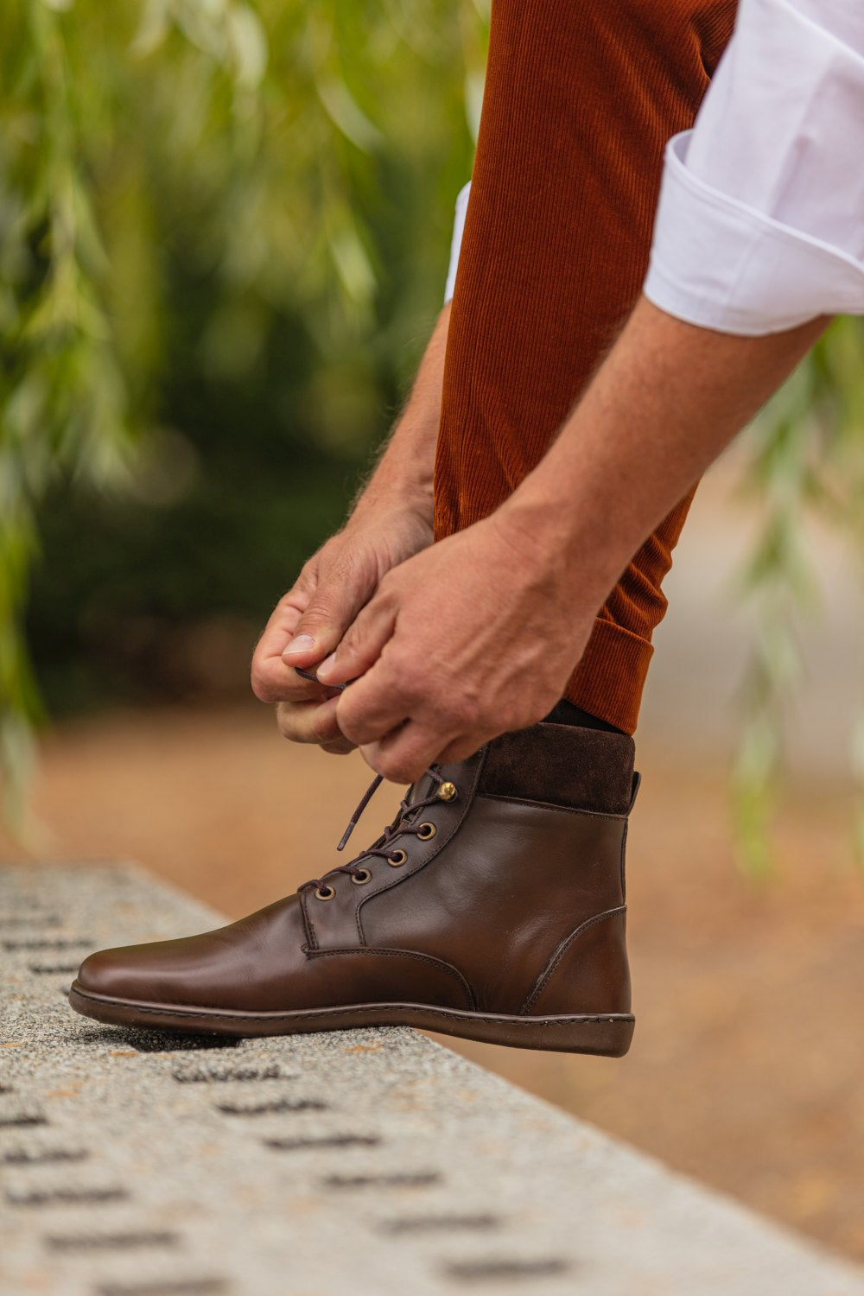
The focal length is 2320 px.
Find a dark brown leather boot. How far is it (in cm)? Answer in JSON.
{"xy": [428, 918], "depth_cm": 120.2}
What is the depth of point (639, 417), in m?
1.032
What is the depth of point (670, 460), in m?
1.044
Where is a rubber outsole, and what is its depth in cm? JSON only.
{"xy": [419, 1016], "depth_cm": 121.0}
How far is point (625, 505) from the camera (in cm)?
104.8
